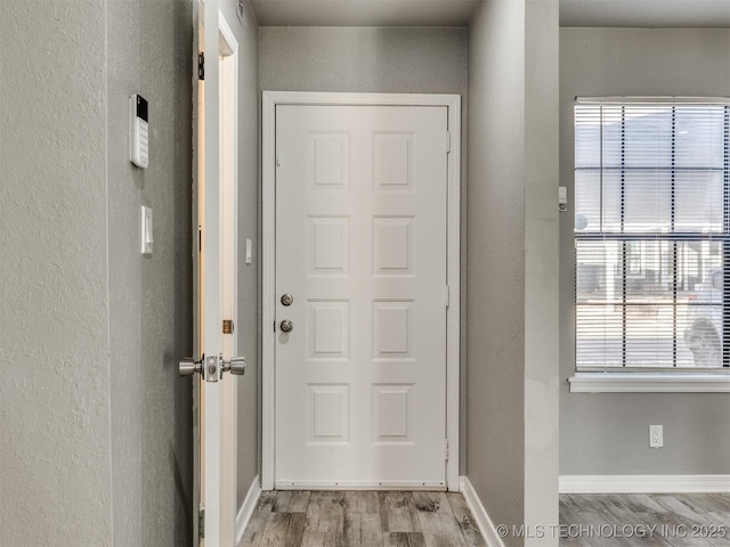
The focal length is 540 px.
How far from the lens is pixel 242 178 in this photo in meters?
2.53

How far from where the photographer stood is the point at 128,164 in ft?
3.79

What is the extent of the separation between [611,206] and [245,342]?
2.10 m

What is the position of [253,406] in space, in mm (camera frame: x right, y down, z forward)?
(-581, 694, 2816)

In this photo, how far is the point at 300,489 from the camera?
2.93 m

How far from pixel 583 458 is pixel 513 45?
2.19 metres

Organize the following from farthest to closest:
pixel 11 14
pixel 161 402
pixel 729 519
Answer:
pixel 729 519, pixel 161 402, pixel 11 14

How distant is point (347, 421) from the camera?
2.95m

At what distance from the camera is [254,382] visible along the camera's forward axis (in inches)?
112

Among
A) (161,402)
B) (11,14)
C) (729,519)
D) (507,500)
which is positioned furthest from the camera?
(729,519)

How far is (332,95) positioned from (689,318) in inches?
91.6

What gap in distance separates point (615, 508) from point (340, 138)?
2.40 m

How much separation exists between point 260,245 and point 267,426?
0.98 meters

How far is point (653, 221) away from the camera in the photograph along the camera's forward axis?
9.81ft

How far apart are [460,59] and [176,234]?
2.09 meters

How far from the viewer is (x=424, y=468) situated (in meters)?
2.96

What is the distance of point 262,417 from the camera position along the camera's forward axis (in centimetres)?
292

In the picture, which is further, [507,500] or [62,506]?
[507,500]

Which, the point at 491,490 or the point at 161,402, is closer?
the point at 161,402

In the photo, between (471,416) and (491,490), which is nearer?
(491,490)

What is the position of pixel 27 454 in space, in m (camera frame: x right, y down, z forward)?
(-0.66, 0.35, 1.06)

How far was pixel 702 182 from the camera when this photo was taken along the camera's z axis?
2994mm

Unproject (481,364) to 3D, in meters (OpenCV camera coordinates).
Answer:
(0.57, 0.44, 2.61)
